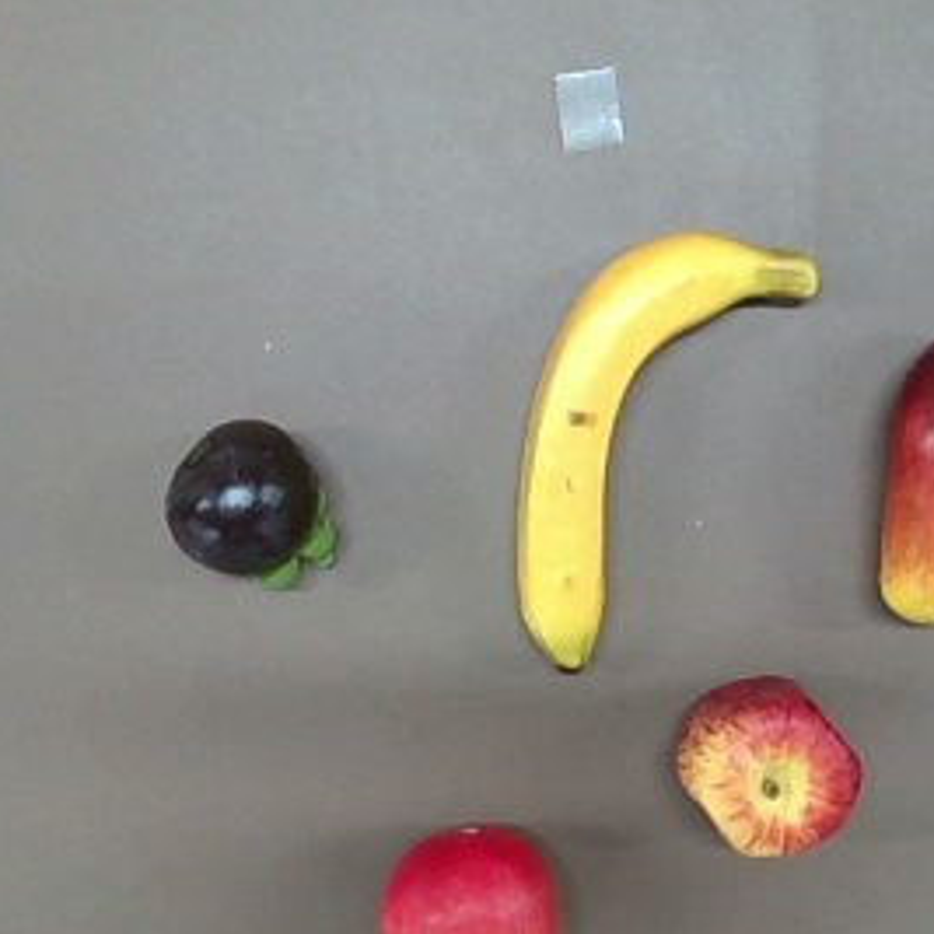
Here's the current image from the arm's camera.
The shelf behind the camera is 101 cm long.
Query: Planning a pinch grasp on the apple at column 767, row 767: how wide is it in cm? Reply in plain English.
Result: The real-world width of the apple at column 767, row 767 is close to 7 cm.
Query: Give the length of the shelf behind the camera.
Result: 101 cm
Query: From this vantage point, how far off is the banana at column 582, row 435 in cm? Reply in plain English.
Result: Measured from the camera, the banana at column 582, row 435 is 53 cm away.
Query: What is the direct line distance between the apple at column 767, row 767 and the banana at column 582, row 435 in cm? Reply in plain English.
Result: The 3D distance between the apple at column 767, row 767 and the banana at column 582, row 435 comes to 15 cm.
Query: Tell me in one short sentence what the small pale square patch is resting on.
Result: The pale square patch is on the grey-brown surface.
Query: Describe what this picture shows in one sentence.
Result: Several pieces of produce, including a yellow banana, red fruits and a round dark purple item with green leafy parts, lie spread out on a grey-brown surface with a small pale square patch.
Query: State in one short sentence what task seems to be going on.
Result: Pieces of produce seem to be laid out on a flat surface, perhaps to be picked up.
